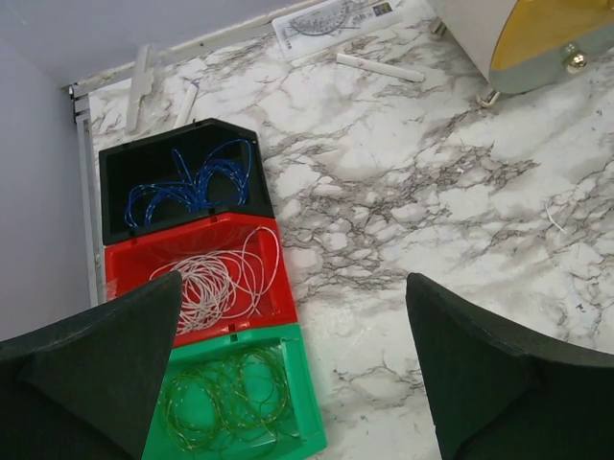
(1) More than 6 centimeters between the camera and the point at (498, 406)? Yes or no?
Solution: Yes.
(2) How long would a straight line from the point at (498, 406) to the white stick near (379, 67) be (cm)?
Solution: From the point at (498, 406) to the white stick near (379, 67) it is 51.0 centimeters.
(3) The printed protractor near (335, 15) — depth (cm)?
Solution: In camera coordinates, the printed protractor near (335, 15) has a depth of 55.1 centimeters.
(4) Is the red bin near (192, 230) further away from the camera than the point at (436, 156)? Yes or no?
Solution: No.
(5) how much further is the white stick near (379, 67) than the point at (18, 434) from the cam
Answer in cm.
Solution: In this image, the white stick near (379, 67) is behind the point at (18, 434) by roughly 44.3 centimeters.
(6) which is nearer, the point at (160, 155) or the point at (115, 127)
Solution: Of the point at (115, 127) and the point at (160, 155), the one nearer the lens is the point at (160, 155).
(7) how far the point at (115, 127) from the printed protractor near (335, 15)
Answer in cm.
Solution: A string stretched from the point at (115, 127) to the printed protractor near (335, 15) would measure 36.1 centimeters.
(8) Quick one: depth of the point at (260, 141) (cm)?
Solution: The point at (260, 141) is at a depth of 50.4 centimeters.
